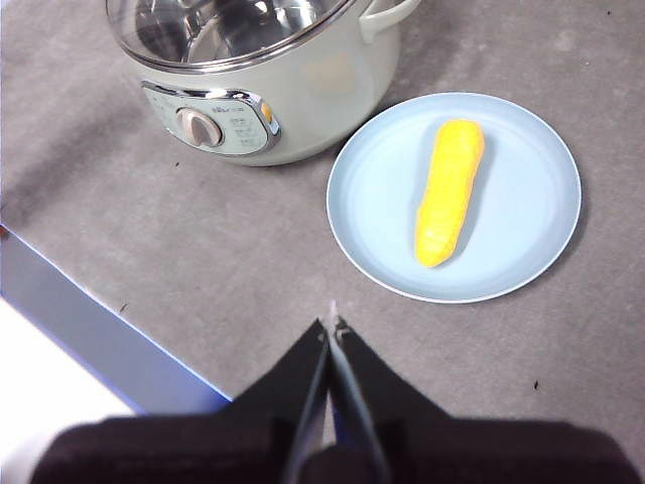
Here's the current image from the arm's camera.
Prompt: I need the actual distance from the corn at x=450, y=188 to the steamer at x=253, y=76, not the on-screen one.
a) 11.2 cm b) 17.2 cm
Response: b

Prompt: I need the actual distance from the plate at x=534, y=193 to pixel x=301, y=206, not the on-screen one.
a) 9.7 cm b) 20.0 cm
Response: b

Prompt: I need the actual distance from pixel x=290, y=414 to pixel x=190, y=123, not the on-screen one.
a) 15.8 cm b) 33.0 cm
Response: b

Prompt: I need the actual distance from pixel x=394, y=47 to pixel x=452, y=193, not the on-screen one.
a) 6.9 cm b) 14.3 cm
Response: b

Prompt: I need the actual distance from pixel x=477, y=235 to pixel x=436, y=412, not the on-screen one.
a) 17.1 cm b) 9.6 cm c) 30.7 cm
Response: c

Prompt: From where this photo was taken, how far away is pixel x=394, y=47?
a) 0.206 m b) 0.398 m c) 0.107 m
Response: b

